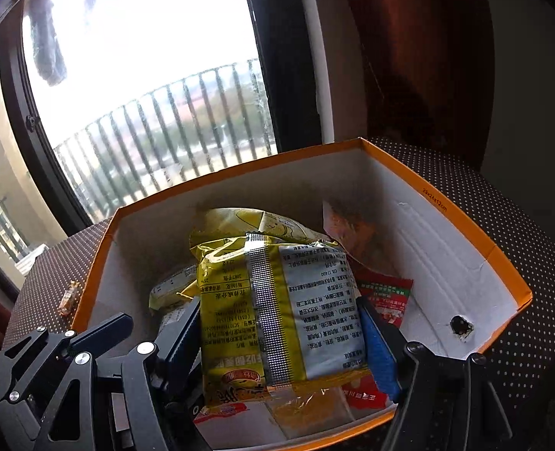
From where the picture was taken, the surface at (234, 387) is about 7.8cm away.
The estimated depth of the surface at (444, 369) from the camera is 5.7cm.
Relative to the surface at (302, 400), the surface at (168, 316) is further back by 3.7cm.
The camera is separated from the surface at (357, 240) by 20.2cm.
